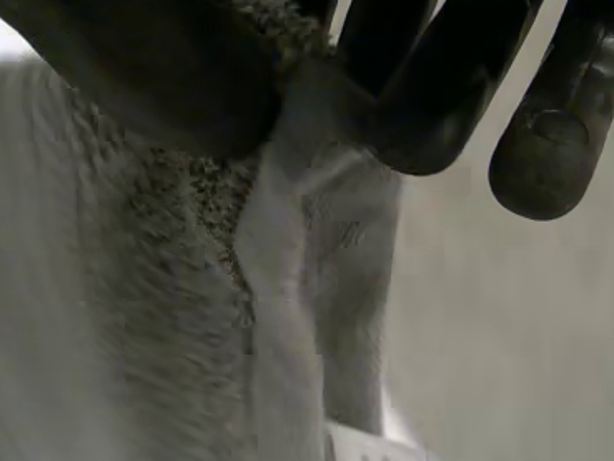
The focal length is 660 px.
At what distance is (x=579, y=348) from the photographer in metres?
0.567

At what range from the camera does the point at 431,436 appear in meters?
0.629

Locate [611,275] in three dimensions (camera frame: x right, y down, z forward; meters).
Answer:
(0.259, 0.038, 0.547)

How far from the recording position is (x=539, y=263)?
1.855 feet

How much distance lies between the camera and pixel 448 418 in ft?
2.033

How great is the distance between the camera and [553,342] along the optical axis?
1.883ft

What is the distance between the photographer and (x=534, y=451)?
1.960 ft

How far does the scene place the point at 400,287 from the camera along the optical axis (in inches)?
24.14

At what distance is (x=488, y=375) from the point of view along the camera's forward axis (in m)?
0.600

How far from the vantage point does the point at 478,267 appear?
584mm
